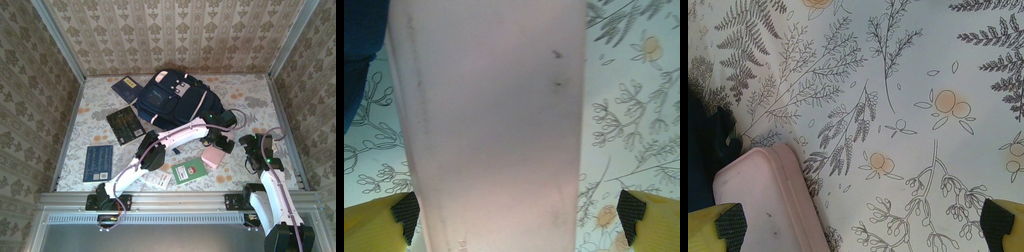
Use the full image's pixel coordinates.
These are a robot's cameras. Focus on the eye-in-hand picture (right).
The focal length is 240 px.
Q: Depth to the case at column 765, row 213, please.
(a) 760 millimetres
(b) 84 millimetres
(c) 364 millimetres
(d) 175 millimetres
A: (d) 175 millimetres
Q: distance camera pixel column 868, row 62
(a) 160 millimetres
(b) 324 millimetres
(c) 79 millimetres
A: (a) 160 millimetres
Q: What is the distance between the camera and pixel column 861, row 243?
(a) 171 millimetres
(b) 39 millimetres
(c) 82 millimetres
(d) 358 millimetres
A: (a) 171 millimetres
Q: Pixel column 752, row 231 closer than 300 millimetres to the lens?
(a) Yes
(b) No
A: (a) Yes
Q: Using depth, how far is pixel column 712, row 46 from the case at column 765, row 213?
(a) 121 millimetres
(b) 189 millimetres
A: (b) 189 millimetres
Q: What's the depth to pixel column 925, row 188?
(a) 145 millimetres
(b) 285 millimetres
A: (a) 145 millimetres
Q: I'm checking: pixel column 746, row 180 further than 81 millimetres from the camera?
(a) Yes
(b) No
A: (a) Yes
